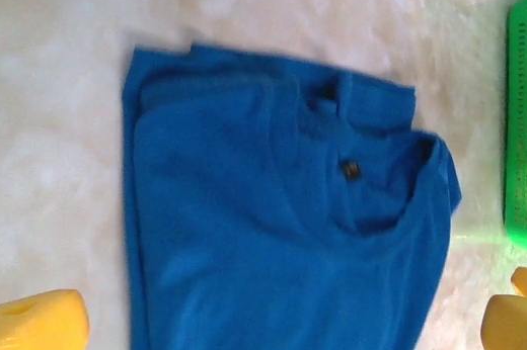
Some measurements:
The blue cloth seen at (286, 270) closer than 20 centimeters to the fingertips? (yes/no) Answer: yes
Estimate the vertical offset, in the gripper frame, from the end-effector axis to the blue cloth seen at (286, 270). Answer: down 7.7 centimeters
